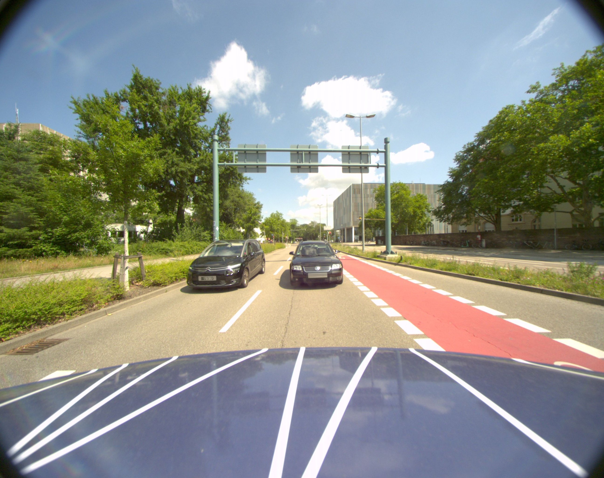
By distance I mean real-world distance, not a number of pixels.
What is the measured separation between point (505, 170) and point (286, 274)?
2618cm

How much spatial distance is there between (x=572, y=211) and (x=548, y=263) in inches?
602

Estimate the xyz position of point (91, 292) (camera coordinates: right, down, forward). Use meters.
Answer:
(-5.10, 1.23, 5.11)

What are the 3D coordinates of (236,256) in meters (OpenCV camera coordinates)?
(-2.62, 0.61, 8.37)

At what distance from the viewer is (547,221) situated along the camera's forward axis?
29.0 m

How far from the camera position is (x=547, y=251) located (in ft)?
67.9

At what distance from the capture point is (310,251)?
9.69 m

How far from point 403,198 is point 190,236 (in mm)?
44326

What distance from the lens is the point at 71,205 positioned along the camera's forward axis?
44.1ft

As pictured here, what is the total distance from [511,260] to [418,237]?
2823 centimetres

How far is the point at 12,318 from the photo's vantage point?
3.51m

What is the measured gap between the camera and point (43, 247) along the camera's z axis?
11922mm

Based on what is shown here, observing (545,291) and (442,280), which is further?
(442,280)

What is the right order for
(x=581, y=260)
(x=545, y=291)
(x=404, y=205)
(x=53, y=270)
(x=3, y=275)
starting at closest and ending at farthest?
(x=545, y=291) < (x=3, y=275) < (x=53, y=270) < (x=581, y=260) < (x=404, y=205)

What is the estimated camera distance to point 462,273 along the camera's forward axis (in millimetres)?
7993

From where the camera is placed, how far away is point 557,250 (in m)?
21.1

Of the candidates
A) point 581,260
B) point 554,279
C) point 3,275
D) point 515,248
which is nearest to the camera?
point 554,279

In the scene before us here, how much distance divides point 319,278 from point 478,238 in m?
34.0

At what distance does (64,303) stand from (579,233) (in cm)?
3577

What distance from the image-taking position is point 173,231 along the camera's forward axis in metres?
23.1

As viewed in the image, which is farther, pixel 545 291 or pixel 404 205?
pixel 404 205

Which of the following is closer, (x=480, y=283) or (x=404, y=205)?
(x=480, y=283)

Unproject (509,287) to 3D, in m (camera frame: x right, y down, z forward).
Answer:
(5.76, 1.29, 5.92)
